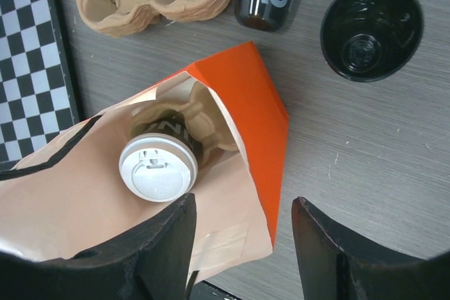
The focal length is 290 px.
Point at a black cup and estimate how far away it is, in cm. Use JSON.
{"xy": [371, 28], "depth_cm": 32.0}
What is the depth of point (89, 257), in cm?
6.4
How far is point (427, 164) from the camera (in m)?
0.357
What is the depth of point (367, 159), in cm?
37.7
